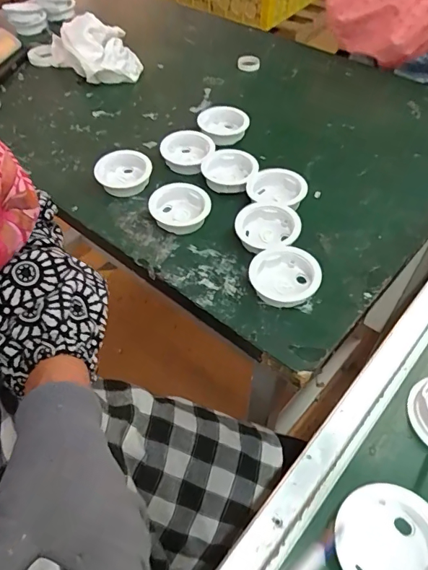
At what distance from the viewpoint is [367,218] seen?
0.57 meters

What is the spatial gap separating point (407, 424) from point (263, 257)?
0.22 m

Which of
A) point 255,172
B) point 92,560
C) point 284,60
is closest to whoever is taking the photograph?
point 92,560

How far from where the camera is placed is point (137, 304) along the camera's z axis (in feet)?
4.49

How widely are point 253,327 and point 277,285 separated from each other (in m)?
0.06

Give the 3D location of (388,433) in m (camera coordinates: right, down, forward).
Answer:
(0.142, 0.121, 0.353)

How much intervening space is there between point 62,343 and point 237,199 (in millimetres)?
349

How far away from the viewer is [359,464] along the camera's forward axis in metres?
0.34

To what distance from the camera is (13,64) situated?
0.84m

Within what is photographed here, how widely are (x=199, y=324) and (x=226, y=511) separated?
834mm

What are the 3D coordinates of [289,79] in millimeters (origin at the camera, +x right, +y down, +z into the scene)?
(136, -371, 821)

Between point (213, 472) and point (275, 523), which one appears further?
point (213, 472)

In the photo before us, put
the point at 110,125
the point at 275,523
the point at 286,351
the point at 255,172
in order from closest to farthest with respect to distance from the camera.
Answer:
the point at 275,523
the point at 286,351
the point at 255,172
the point at 110,125

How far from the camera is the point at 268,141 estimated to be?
0.69m

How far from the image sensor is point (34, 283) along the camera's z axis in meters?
0.32

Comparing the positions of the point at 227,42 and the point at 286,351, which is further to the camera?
the point at 227,42

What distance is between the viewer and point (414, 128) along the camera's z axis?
2.332 feet

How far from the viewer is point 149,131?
0.70 metres

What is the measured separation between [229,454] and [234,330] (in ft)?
0.53

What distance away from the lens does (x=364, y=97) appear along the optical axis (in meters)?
0.78

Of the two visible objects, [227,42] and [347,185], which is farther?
[227,42]

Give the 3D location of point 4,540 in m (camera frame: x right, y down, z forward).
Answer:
(-0.094, 0.115, 0.188)

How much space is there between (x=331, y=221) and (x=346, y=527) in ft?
1.21
